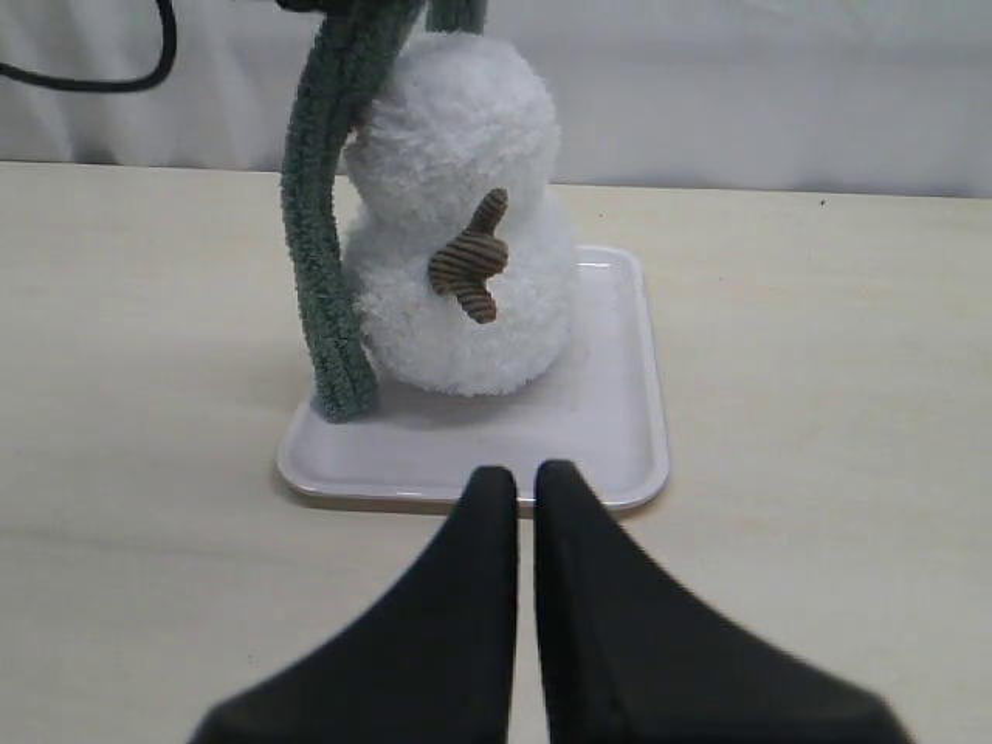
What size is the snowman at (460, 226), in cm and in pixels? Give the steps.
Actual span ≈ 17.8 cm
Endpoints: (460, 34), (460, 394)
Span in pixels = 394 - 34 = 360 px
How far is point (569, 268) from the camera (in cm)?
41.4
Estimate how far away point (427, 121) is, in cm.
34.6
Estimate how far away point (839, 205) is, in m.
0.646
